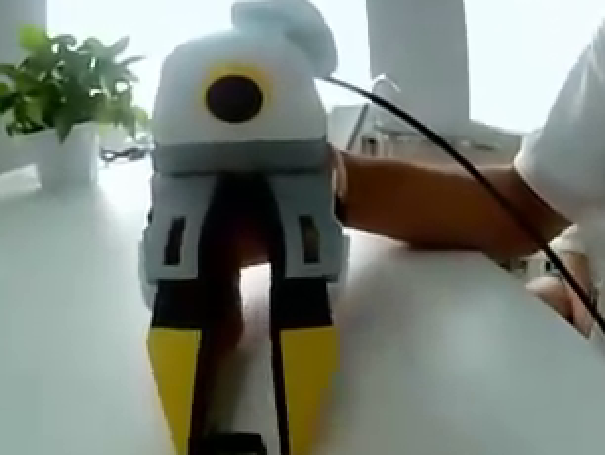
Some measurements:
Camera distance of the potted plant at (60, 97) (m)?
Somewhere near 0.664 m.
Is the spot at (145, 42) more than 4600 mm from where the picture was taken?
No.
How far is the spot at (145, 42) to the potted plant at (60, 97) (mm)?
Around 1499 mm, point to point.
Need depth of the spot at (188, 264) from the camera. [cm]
The spot at (188, 264) sits about 16.8 cm away.
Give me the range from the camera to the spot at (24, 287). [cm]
Estimated at 27.6 cm.
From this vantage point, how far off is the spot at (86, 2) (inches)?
Approximately 70.8 in.
